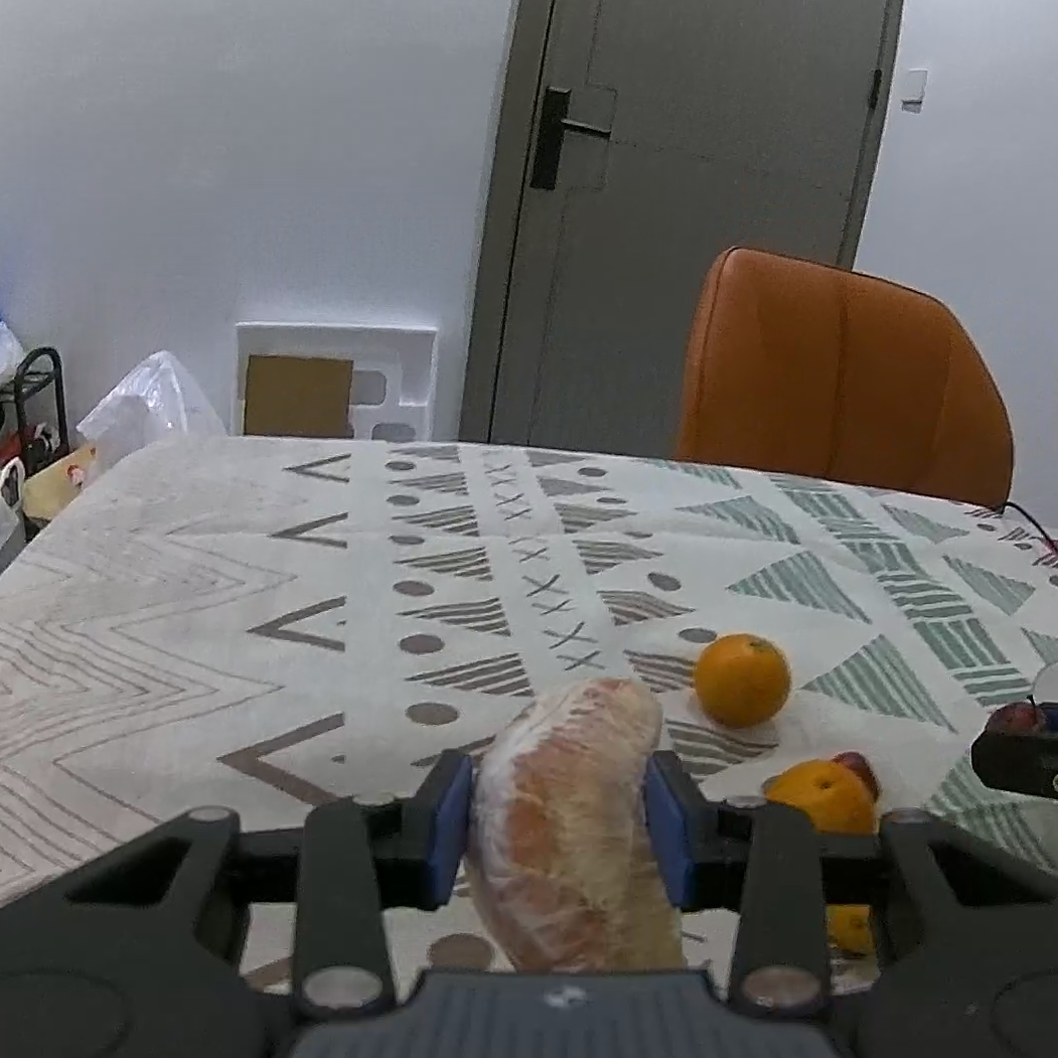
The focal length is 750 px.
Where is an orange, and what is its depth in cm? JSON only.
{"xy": [740, 674], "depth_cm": 28.2}
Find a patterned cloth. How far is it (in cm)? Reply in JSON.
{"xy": [265, 629], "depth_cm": 29.5}
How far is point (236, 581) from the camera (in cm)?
32.4
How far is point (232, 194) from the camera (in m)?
1.33
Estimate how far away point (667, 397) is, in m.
1.74
